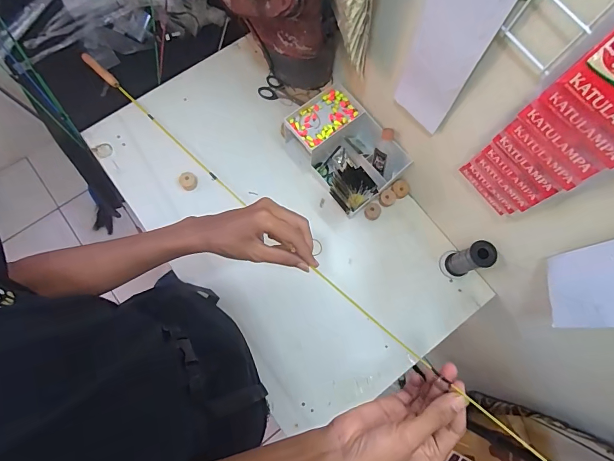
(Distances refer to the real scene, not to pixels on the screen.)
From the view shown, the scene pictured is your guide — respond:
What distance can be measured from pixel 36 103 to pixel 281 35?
53.8 centimetres

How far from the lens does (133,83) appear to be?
82.8 centimetres

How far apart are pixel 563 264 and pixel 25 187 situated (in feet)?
5.846

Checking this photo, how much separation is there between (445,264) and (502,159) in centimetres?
32.7

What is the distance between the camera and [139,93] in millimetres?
832

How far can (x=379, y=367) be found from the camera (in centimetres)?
70.1

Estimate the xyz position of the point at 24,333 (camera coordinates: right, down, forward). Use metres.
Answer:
(-0.205, 0.074, 0.269)

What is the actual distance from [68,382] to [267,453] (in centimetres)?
20.1

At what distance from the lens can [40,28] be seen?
82.9 cm

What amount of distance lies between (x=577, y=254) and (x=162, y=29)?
3.027 ft

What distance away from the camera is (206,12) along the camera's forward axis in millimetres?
854

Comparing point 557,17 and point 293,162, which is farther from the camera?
point 293,162

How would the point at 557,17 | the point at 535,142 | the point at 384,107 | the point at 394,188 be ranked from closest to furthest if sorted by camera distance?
the point at 557,17
the point at 535,142
the point at 384,107
the point at 394,188

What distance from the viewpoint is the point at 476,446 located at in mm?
906

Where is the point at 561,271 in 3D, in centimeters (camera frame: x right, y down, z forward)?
(34.6, 5.6, 50.5)

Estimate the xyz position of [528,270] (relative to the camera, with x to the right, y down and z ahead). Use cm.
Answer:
(37.0, 6.6, 62.0)

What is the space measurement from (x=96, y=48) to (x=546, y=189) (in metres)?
0.926

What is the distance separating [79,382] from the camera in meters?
0.270

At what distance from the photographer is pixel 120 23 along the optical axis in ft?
2.776

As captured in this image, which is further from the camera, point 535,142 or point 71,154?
point 71,154

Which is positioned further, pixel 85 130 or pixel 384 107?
pixel 85 130

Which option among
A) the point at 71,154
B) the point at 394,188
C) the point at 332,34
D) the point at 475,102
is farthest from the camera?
the point at 71,154

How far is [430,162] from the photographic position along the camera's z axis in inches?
27.29
